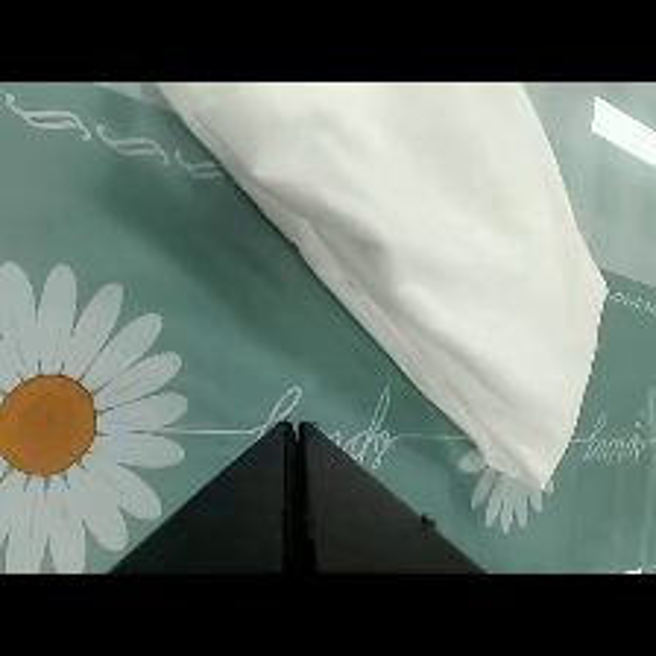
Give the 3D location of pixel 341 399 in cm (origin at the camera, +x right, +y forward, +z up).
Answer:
(1.8, 36.0, -3.1)

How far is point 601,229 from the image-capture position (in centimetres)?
53.2

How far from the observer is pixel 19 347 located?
255 millimetres

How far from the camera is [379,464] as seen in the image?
378 millimetres

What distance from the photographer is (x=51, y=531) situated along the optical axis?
0.263m

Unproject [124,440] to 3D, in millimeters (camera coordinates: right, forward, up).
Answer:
(-73, 282, -41)

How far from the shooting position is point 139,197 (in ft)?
0.936

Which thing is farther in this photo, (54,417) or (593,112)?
(593,112)

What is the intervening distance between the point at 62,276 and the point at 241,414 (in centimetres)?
10.1

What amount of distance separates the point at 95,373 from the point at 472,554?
10.83 inches

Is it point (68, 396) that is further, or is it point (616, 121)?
point (616, 121)

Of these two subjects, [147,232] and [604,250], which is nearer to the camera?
[147,232]

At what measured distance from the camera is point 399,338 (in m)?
0.364

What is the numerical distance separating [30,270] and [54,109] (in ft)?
0.200

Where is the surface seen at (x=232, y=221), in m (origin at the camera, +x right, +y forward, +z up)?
(-0.033, 0.315, 0.053)

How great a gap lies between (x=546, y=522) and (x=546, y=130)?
10.65 inches

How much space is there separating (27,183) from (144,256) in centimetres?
5.3

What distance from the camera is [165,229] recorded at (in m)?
0.293

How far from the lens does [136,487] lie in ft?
0.937

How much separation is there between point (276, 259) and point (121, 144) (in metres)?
0.088

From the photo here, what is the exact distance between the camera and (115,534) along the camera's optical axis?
0.919 feet
